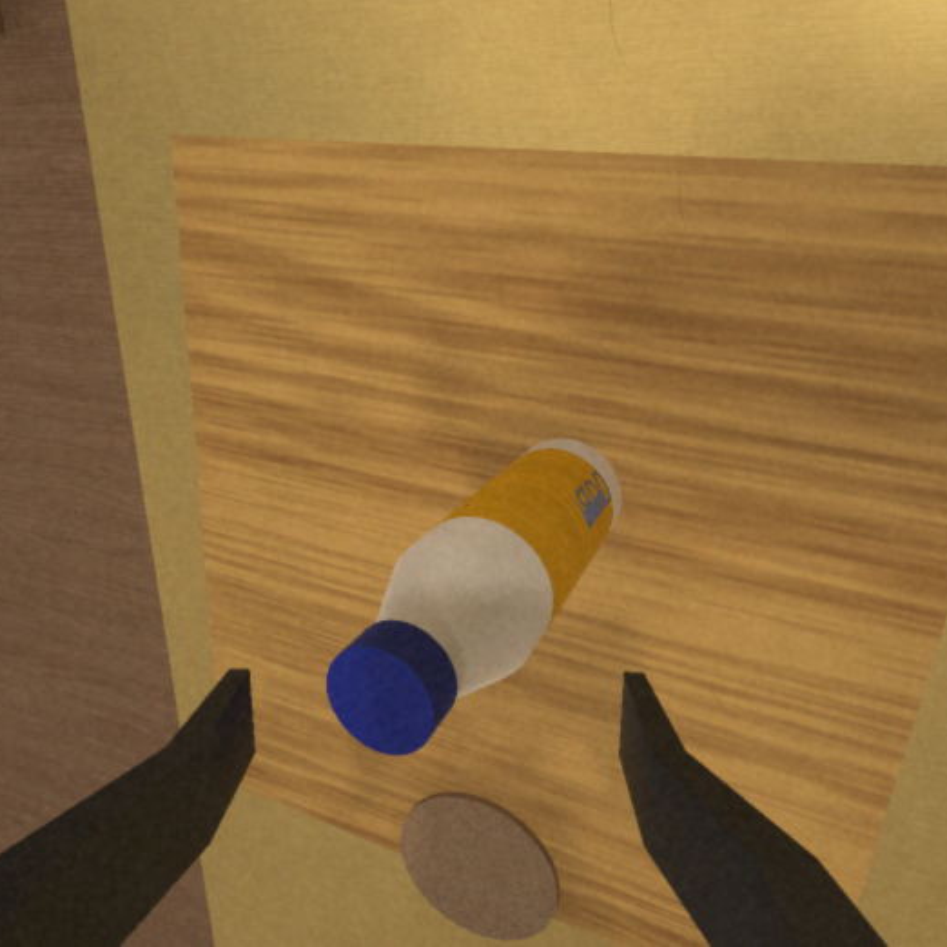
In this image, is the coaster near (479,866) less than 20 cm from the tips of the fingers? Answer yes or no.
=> No
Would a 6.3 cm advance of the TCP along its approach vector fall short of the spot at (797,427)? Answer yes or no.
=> Yes
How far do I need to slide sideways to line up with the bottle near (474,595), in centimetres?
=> Right: 0.7 cm
